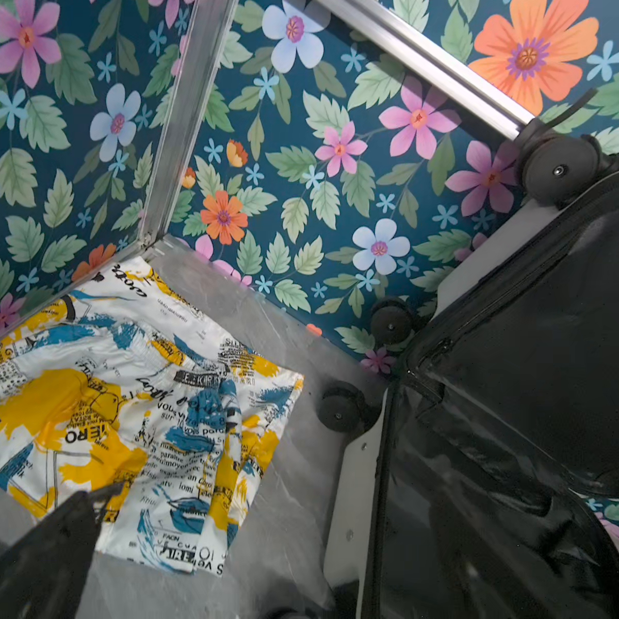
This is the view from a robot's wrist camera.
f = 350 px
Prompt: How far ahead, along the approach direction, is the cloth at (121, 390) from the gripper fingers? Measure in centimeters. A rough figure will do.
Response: 23 centimetres

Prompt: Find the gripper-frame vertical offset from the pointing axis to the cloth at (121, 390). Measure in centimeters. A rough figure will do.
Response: down by 14 centimetres

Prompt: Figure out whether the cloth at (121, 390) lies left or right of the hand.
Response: left

